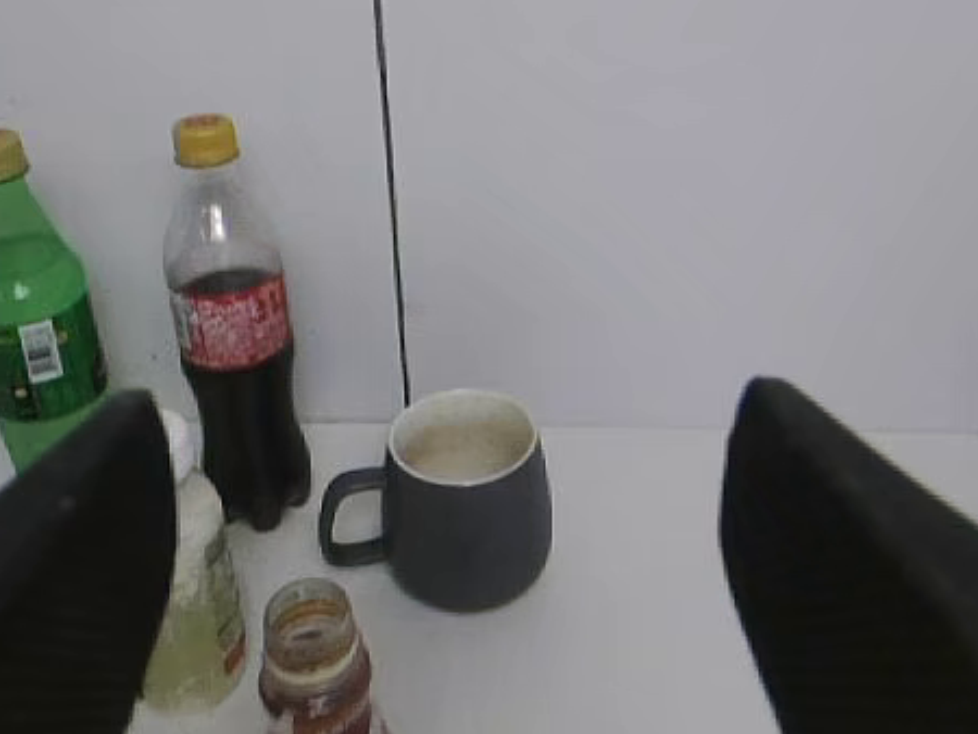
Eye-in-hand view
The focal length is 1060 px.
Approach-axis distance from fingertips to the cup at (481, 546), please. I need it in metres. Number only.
0.308

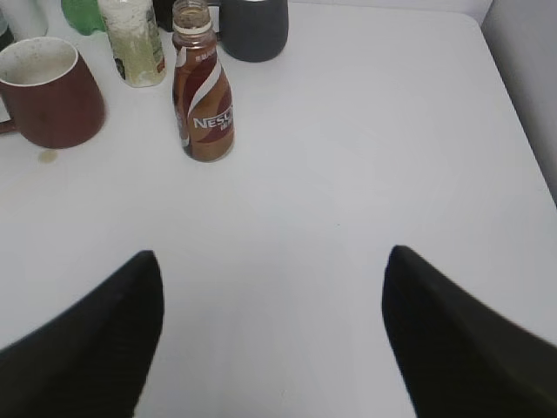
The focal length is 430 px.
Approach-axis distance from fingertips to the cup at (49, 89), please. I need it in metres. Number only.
0.300

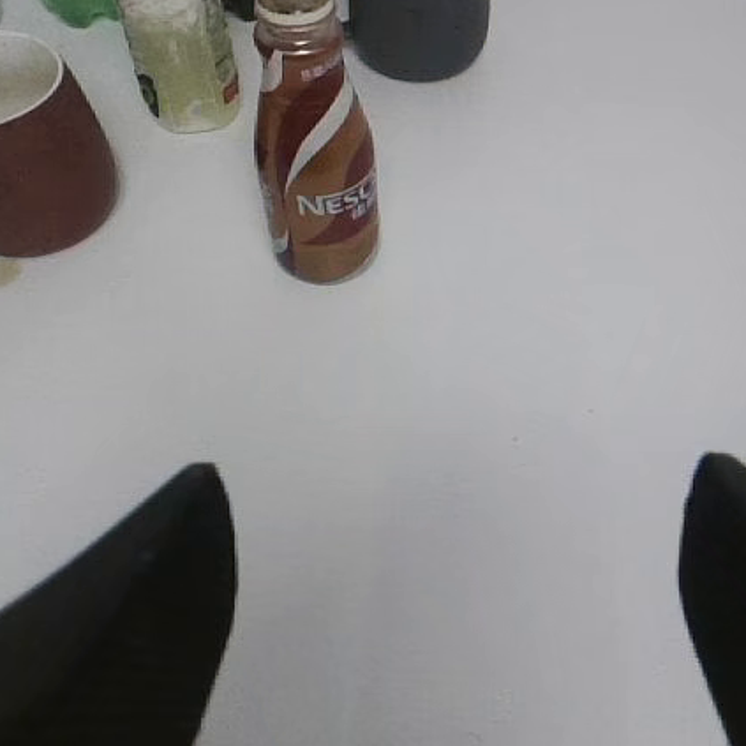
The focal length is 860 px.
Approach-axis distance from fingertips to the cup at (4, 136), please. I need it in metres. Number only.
0.300

